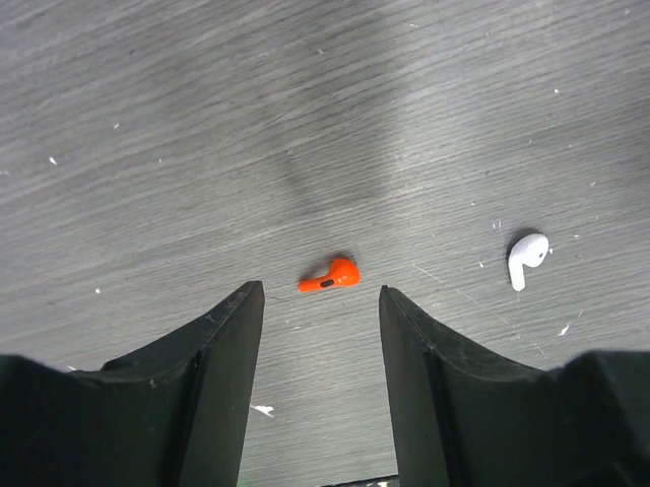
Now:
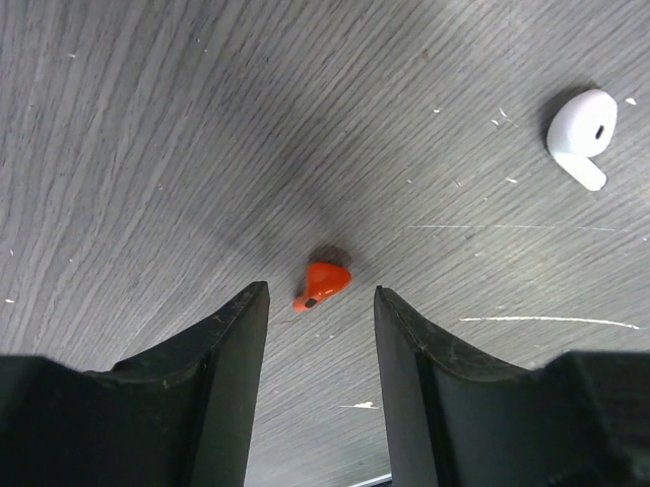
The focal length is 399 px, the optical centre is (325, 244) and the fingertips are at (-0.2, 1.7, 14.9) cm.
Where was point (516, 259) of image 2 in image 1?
[452, 318]
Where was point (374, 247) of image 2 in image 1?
[383, 267]
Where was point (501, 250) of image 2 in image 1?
[448, 308]
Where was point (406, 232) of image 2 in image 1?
[407, 268]
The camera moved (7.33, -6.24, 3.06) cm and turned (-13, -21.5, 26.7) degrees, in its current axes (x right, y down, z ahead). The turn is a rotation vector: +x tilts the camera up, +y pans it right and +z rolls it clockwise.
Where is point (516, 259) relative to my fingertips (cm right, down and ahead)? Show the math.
In image 1: (452, 318)
Lens distortion: small
With the camera's turn undone = (452, 318) rotated by (13, 21.5, -26.7) degrees = (648, 115)
Disparity in y = 115 − 259 = -144 px
Pixels from centre = 115 − 244 = -129 px
Depth = (focal length × move down − pixels from centre × move ahead) / disparity = (399 × (-6.24) − (-129) × 3.06) / (-144) = (-2489.76 − (-394.74)) / (-144) = -2095.02 / (-144) = 14.5 cm
Right of the camera = (x − centre x) × depth / focal length = (516 − 325) × 14.5 / 399 = 6.9 cm
Down from the camera = (y − centre y) × depth / focal length = (259 − 244) × 14.5 / 399 = 0.5 cm
From the fingertips = (right, down, depth) − fingertips = (6.9, 0.5, 14.5) − (-0.2, 1.7, 14.9) = (7.1, -1.2, -0.4) cm
Would the fingertips close on that exact spot? no
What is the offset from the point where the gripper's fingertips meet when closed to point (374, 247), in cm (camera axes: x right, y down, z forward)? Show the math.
In image 1: (383, 267)
Lens distortion: small
With the camera's turn undone = (383, 267) rotated by (13, 21.5, -26.7) degrees = (533, 103)
Disparity in x = 533 − 374 = 159 px
Pixels from centre = 533 − 325 = 208 px
Depth = (focal length × move right − pixels from centre × move ahead) / disparity = (399 × 7.33 − 208 × 3.06) / 159 = (2924.67 − 636.48) / 159 = 2288.19 / 159 = 14.4 cm
Right of the camera = (x − centre x) × depth / focal length = (374 − 325) × 14.4 / 399 = 1.8 cm
Down from the camera = (y − centre y) × depth / focal length = (247 − 244) × 14.4 / 399 = 0.1 cm
From the fingertips = (right, down, depth) − fingertips = (1.8, 0.1, 14.4) − (-0.2, 1.7, 14.9) = (2.0, -1.6, -0.5) cm
Would the fingertips close on that exact spot? maybe
